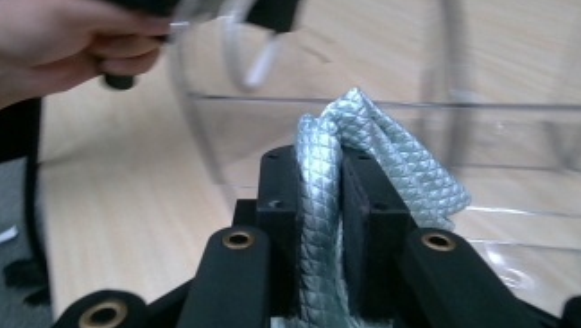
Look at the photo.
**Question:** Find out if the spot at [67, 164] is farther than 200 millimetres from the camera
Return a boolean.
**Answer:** True

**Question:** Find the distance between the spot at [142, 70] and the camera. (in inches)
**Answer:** It's about 9.9 inches away.

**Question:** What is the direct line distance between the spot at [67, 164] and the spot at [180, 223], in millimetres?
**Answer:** Just about 133 millimetres.

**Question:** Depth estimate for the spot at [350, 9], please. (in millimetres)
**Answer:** Estimated at 434 millimetres.

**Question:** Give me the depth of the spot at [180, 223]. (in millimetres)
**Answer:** Maybe 250 millimetres.

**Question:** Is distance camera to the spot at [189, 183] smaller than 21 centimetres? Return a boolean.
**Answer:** False

